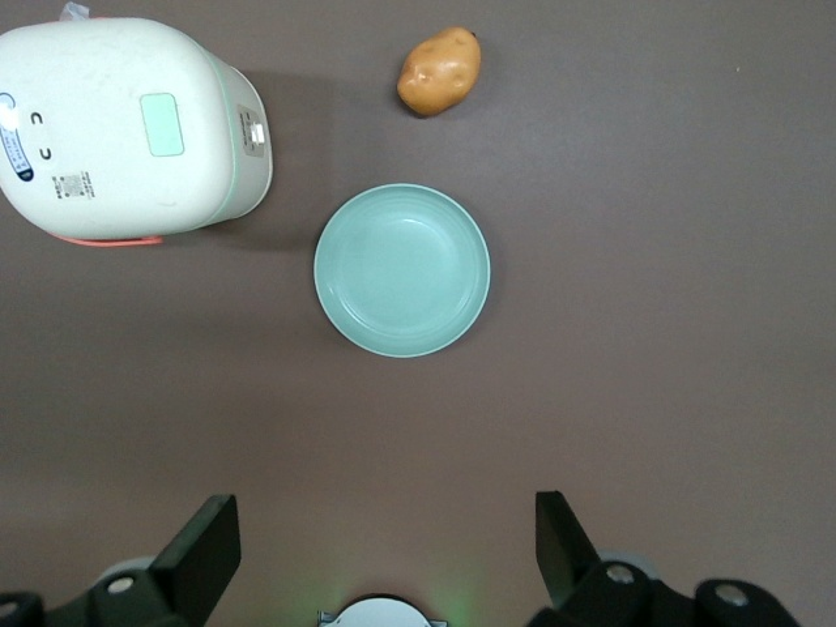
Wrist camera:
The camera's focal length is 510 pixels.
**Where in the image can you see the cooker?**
(124, 124)

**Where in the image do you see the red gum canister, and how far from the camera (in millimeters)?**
This photo doesn't show any red gum canister.

